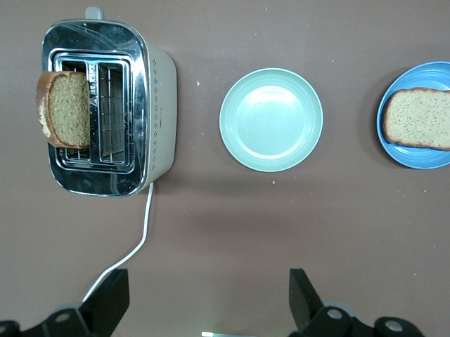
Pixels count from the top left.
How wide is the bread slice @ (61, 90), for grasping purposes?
~7.2 cm
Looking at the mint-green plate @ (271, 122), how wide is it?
~19.7 cm
